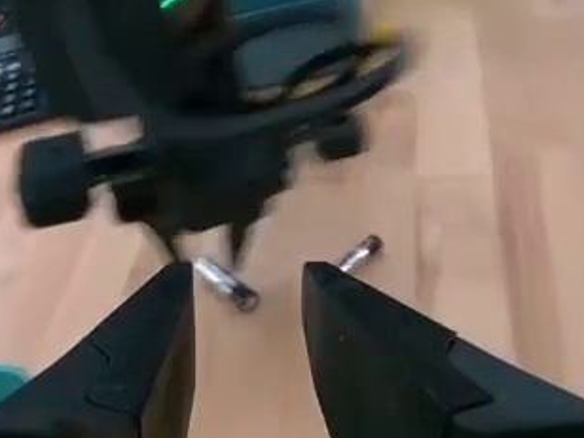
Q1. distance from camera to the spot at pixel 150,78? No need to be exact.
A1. 21 cm

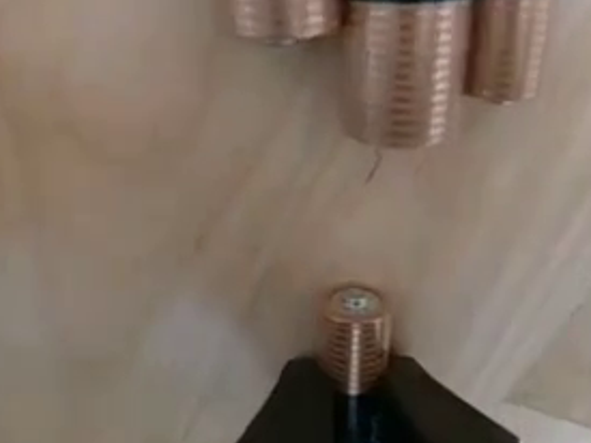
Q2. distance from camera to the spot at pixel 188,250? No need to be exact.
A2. 9 cm

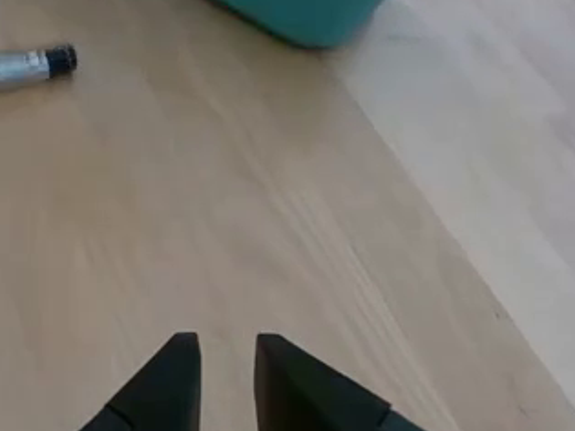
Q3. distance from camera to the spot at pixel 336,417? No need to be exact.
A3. 7 cm

